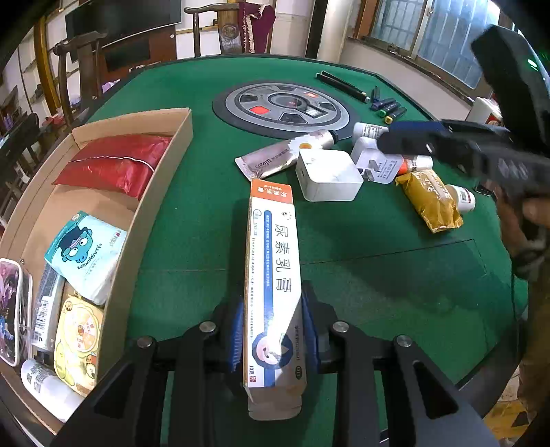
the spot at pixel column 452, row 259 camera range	0.16 m
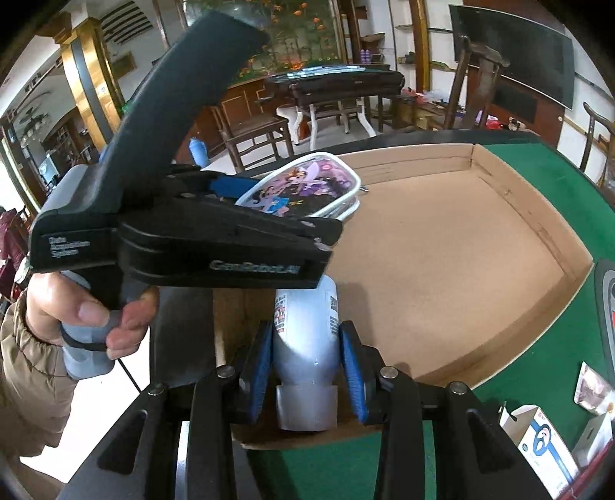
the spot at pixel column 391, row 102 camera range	1.93 m
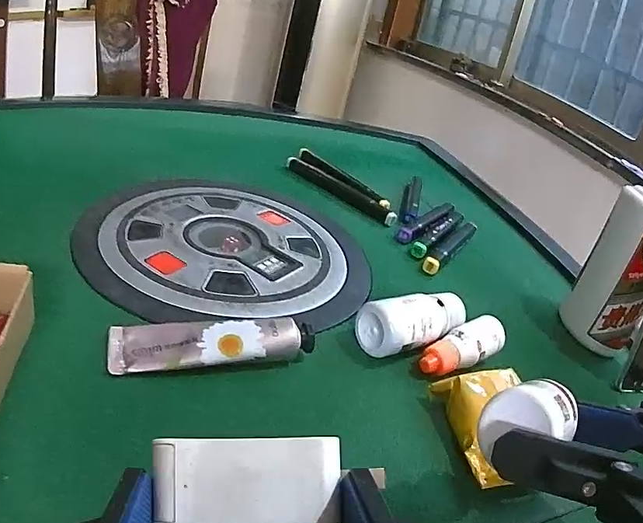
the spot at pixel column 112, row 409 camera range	0.20 m
